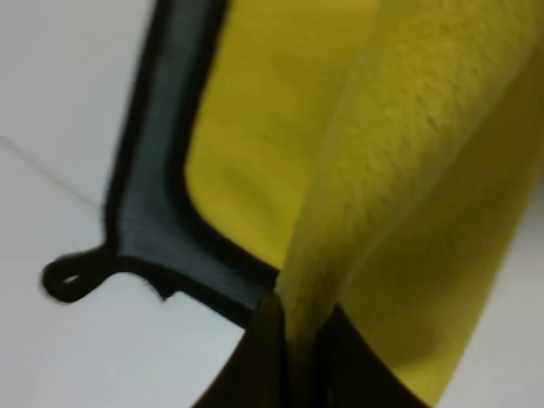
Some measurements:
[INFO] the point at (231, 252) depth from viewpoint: 22.1 cm
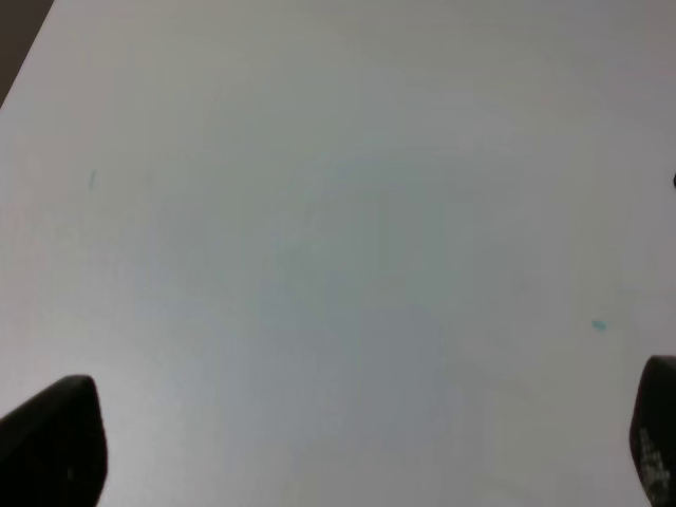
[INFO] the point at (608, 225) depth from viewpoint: 44.4 cm
